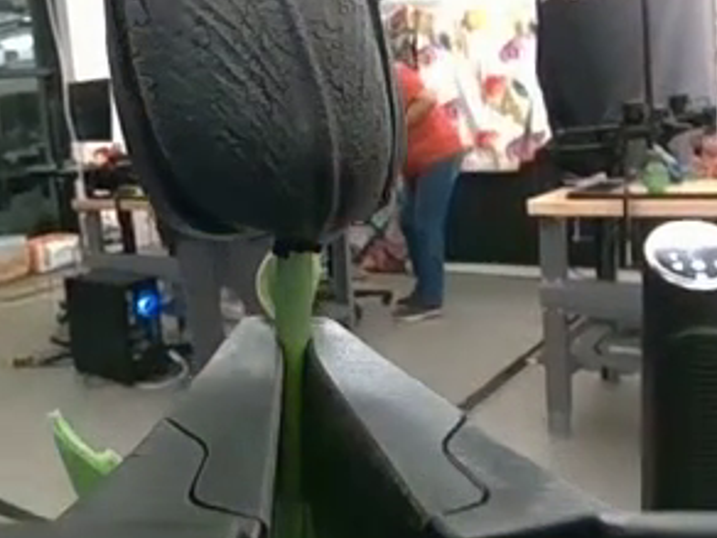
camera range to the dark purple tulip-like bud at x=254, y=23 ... 0.09 metres.
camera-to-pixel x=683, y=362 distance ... 1.12 metres.
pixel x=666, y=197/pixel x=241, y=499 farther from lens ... Pixel x=666, y=197.
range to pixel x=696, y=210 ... 2.52 metres.
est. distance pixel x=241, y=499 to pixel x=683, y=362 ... 1.15 metres.
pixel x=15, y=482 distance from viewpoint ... 2.64 metres.
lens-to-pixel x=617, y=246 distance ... 2.75 metres.
